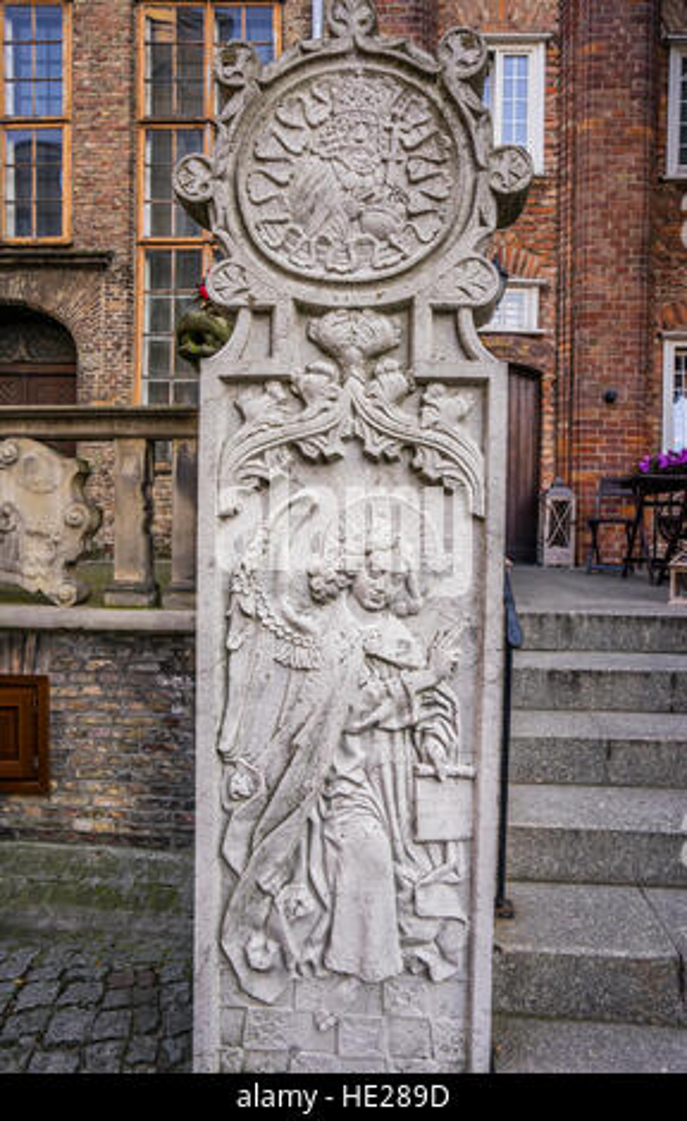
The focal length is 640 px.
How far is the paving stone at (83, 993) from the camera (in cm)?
228.3
